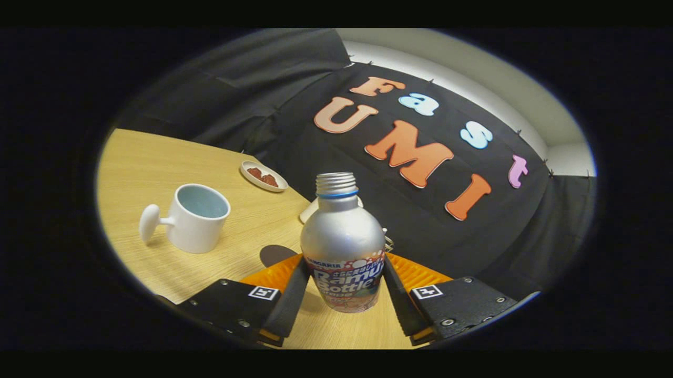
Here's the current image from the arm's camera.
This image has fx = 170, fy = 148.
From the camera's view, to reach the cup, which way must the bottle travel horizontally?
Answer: Left
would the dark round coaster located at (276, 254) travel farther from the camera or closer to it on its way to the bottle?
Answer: Closer
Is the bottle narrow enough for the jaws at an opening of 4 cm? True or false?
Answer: False
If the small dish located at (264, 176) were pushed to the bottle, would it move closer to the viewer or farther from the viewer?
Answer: Closer
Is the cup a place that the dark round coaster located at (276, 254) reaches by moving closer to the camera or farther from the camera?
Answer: Closer
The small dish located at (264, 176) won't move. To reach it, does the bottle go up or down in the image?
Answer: Up
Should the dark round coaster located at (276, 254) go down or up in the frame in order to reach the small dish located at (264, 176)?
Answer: Up
